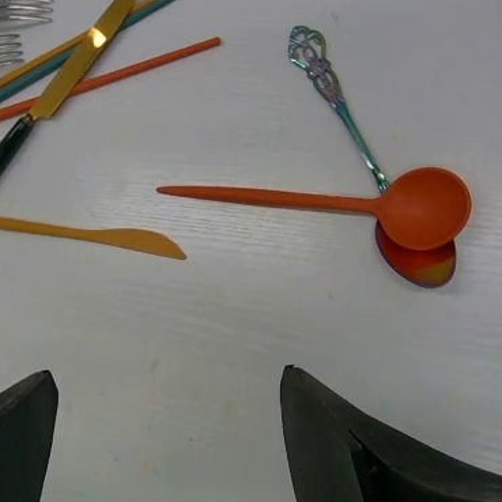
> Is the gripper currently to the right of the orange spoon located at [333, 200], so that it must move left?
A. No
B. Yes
A
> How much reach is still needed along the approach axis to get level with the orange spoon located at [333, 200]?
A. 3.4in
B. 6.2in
B
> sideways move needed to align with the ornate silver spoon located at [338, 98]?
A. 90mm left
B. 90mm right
B
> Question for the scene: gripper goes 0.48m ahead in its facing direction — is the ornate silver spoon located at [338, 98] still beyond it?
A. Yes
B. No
B
